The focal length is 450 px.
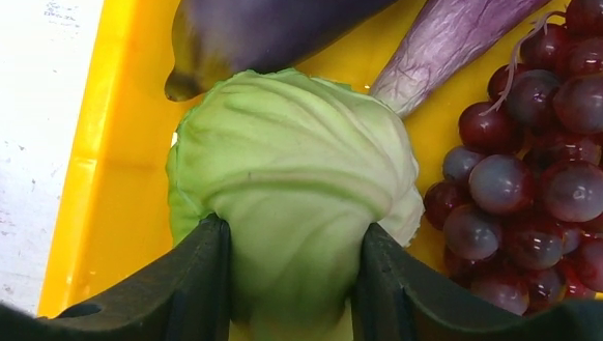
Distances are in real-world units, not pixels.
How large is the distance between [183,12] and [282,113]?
0.07 metres

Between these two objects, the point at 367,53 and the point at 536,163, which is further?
the point at 367,53

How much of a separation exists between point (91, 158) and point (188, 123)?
0.115 feet

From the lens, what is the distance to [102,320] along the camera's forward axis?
0.06 meters

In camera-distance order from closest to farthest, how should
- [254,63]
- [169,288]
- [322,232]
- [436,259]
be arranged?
[169,288]
[322,232]
[254,63]
[436,259]

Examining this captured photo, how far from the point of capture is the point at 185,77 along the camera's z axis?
17.8 cm

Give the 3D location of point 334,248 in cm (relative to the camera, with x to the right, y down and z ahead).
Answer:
(0.9, 2.1, 12.2)

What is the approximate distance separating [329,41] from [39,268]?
0.17 metres

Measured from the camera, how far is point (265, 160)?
0.12m

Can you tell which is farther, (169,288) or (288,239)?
(288,239)

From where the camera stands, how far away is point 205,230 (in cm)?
12.3

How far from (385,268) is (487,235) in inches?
3.06

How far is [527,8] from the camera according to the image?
0.581ft

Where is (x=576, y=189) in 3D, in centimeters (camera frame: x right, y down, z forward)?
(8.5, 0.6, 13.8)

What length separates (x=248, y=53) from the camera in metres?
0.16

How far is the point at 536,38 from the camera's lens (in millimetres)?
174

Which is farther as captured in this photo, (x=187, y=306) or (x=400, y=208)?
(x=400, y=208)

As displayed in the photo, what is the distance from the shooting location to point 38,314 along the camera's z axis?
0.14 metres

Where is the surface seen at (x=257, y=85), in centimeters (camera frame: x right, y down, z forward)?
(-1.4, -2.6, 13.9)

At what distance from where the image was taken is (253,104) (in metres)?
0.13

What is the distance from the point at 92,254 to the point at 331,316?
0.08 meters

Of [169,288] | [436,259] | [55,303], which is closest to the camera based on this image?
[169,288]

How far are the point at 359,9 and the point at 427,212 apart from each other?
3.38 inches
